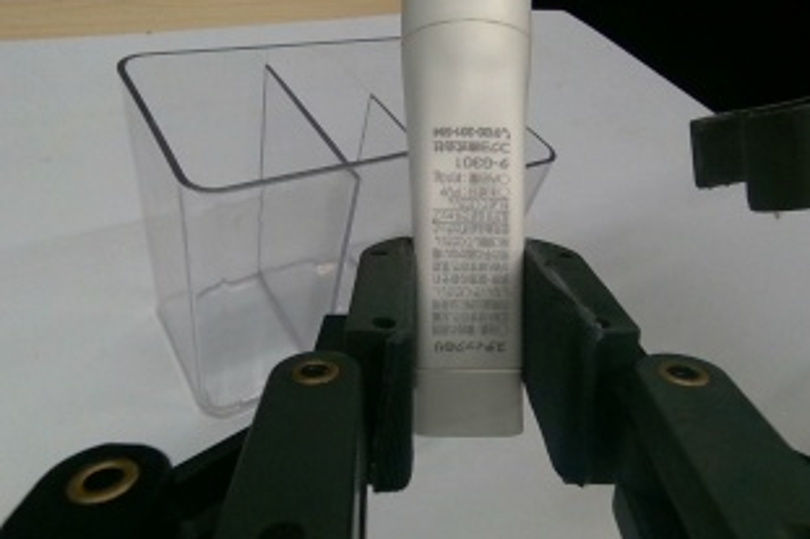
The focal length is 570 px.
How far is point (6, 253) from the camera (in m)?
0.219
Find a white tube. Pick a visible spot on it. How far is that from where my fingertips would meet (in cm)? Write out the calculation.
Where the fingertips would meet: pixel (477, 294), depth ≈ 11.2 cm
White tube: pixel (467, 207), depth ≈ 9.2 cm
Ahead = object depth - fingertip depth = 9.2 - 11.2 = -2.0 cm
Right of the fingertips ≈ -0.3 cm
Down from the fingertips ≈ -1.5 cm
Distance = √(ahead² + right² + down²) = √((-2.0)² + (-0.3)² + (-1.5)²) = 2.5 cm
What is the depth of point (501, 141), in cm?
9.2
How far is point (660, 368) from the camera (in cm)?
6.6
